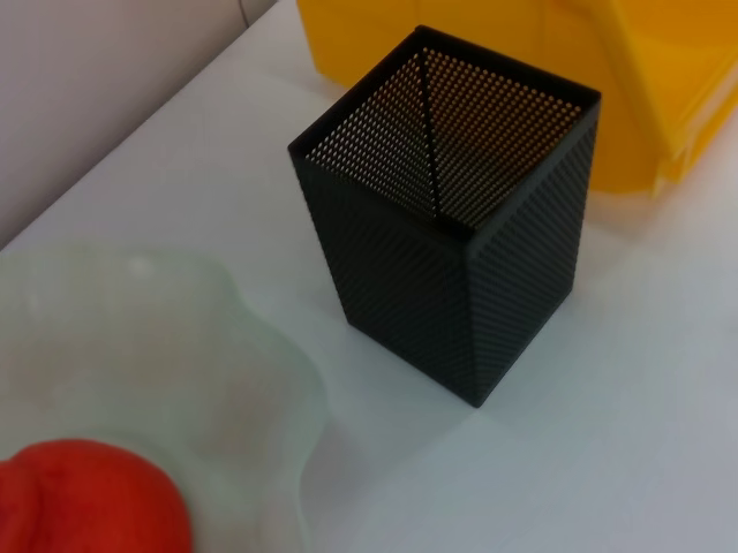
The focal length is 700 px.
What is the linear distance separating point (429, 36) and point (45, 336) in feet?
0.646

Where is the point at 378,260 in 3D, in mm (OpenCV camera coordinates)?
(6, -6, 237)

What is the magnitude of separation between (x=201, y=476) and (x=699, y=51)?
0.319m

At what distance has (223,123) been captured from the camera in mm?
401

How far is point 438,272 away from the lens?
21.3 cm

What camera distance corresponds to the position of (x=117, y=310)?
0.291 metres

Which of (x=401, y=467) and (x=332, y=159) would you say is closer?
(x=332, y=159)

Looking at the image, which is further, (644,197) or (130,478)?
(644,197)

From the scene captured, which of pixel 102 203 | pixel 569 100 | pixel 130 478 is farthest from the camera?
pixel 102 203

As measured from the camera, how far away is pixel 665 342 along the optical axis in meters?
0.286

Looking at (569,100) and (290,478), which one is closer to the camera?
(569,100)

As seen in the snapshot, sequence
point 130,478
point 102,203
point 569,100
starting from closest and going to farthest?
point 569,100 → point 130,478 → point 102,203

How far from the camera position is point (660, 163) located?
0.885 ft

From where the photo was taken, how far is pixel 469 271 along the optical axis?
0.202m

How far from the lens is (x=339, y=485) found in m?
0.273

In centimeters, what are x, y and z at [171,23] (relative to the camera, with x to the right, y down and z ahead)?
(-11.0, -14.9, 41.2)

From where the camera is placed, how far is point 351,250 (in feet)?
0.807

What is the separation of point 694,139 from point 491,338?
0.394 ft

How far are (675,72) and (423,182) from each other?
161 mm

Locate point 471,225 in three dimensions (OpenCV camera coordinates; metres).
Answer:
(0.050, -0.025, 0.321)

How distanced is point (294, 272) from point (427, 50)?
126 mm

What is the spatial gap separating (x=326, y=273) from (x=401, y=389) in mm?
71

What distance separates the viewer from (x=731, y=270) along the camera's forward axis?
0.300 metres
